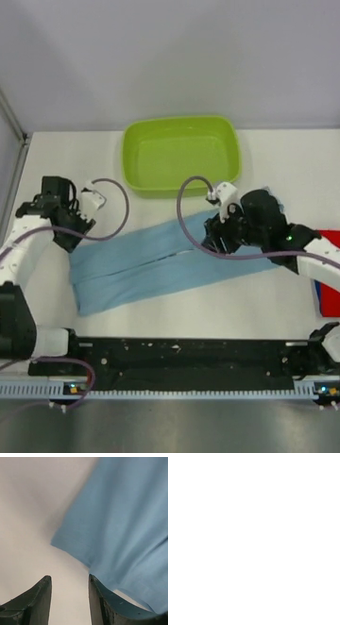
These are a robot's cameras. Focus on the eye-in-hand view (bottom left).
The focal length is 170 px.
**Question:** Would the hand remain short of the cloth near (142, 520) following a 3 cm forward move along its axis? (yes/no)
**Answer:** Yes.

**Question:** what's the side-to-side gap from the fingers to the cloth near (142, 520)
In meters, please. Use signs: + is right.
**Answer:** 0.084

